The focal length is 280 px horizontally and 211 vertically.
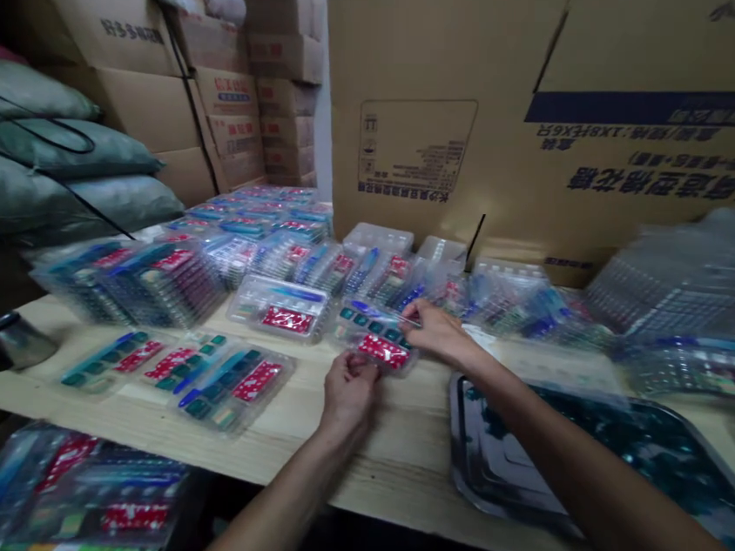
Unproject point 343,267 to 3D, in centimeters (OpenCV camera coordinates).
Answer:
(-5.8, -2.5, 63.8)

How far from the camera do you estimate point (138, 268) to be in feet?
1.47

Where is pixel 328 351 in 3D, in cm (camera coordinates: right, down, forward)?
(-7.2, 18.1, 50.3)

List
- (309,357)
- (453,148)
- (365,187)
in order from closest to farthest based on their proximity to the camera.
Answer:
1. (309,357)
2. (453,148)
3. (365,187)

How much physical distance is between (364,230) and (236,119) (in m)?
1.45

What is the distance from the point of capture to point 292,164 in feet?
6.45

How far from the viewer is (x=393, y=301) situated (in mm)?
539

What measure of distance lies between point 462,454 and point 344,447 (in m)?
0.17

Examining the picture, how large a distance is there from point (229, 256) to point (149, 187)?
73.8 cm

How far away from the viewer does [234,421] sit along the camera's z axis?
14.29 inches

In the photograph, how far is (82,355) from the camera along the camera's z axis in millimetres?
466

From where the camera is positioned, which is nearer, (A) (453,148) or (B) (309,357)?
(B) (309,357)

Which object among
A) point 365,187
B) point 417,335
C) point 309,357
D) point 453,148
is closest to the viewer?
point 417,335

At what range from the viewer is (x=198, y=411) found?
0.37 m

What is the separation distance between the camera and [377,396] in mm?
434

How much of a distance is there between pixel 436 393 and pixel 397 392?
5.8 centimetres

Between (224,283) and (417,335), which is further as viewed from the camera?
(224,283)

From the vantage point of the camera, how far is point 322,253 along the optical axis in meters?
0.62

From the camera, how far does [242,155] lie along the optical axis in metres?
1.64

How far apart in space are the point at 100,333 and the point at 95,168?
0.74 m

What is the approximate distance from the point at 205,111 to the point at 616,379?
191.0cm

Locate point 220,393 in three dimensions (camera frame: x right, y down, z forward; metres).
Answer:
(-0.212, 0.225, 0.393)

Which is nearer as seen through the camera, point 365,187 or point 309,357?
point 309,357
